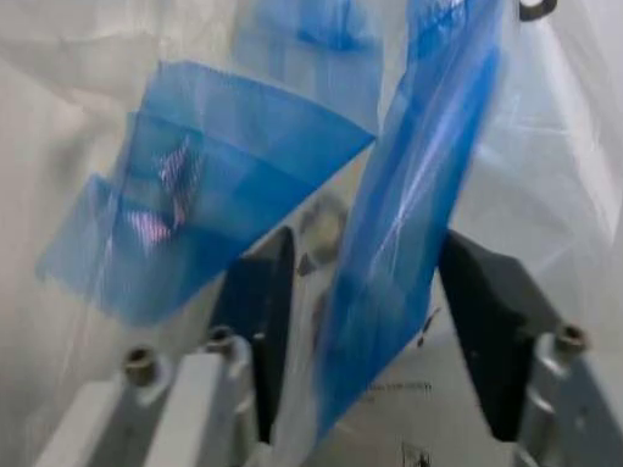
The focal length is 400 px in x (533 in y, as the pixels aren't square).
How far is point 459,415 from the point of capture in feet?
0.711

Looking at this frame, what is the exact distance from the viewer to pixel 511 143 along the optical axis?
232 mm

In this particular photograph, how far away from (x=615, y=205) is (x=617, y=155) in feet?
0.071

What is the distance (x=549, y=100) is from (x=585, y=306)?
3.72 inches

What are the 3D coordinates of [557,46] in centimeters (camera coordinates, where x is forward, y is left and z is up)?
(23.4, -14.7, 8.3)

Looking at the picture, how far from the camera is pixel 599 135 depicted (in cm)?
22.7

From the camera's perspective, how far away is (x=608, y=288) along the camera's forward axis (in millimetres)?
225

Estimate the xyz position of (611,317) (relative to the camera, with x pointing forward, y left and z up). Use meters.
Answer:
(0.225, -0.176, -0.037)

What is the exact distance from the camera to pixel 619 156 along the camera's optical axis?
22.4 cm

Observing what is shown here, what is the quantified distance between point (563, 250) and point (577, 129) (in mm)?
54

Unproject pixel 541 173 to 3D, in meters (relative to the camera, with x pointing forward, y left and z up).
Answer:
(0.234, -0.138, 0.027)

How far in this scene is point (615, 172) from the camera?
0.737 feet

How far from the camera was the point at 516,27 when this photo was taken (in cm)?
23.3

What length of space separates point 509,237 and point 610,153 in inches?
2.76

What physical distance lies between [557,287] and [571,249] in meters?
0.019

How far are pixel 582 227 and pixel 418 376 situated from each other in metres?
0.119

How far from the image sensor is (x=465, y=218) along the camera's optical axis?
0.726 feet

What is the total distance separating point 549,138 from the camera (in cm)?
23.4
